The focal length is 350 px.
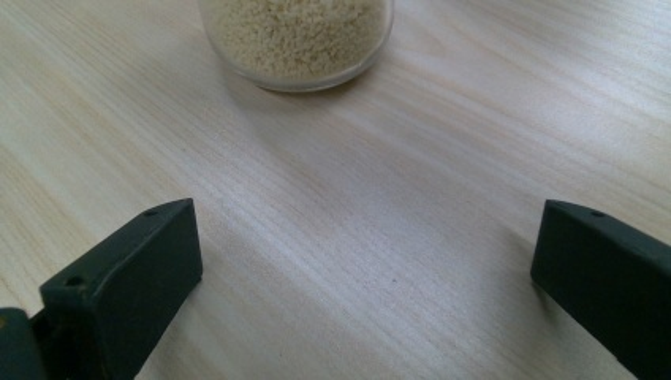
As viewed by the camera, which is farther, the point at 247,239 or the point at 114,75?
the point at 114,75

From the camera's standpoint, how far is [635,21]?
0.143m

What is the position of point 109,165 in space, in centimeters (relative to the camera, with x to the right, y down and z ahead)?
(-6.9, -0.7, 10.5)

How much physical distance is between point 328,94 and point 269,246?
58mm

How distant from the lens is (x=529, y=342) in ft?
0.273

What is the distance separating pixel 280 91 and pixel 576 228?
9.5 cm

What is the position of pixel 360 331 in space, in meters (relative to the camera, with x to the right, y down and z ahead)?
(0.006, 0.035, 0.084)

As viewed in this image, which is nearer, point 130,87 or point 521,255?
point 521,255

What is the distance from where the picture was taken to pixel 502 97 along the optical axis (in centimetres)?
12.1

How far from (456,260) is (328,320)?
0.124ft

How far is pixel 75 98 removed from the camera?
11.8cm

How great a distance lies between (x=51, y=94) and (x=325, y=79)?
9.6cm

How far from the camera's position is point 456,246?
94 millimetres

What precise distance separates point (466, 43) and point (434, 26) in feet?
0.050

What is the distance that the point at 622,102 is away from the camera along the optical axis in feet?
0.398

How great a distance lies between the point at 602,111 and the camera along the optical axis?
0.390 ft

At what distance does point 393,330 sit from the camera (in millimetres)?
84

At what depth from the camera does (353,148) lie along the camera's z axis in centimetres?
11.0

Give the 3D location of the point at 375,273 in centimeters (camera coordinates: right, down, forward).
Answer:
(1.1, 2.2, 9.1)

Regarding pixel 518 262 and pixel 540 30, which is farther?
pixel 540 30

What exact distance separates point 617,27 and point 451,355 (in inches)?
5.94
